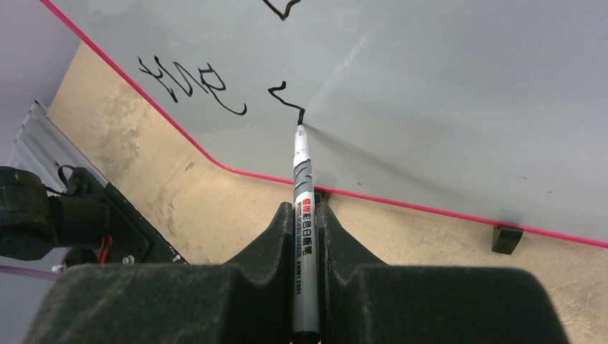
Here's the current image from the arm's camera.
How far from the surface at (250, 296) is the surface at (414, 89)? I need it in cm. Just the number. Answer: 12.6
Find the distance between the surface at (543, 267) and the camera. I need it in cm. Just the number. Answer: 22.6
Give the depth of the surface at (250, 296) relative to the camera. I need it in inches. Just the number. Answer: 1.7
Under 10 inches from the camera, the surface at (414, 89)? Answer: Yes.
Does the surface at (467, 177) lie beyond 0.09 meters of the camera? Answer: Yes.
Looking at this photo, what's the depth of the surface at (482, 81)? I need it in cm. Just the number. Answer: 12.5
